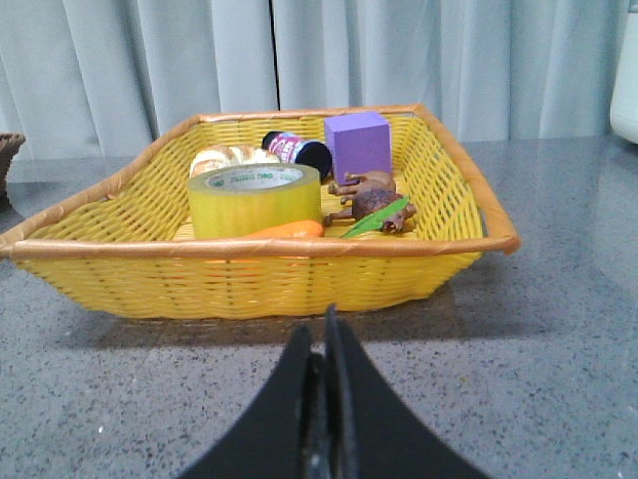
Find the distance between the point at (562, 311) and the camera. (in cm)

31.4 centimeters

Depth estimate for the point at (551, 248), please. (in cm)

39.6 centimeters

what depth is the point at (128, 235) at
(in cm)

39.1 centimeters

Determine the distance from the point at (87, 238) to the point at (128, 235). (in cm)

4.4 centimeters

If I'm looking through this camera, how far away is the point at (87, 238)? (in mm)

350 millimeters

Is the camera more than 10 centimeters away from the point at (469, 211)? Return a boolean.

true

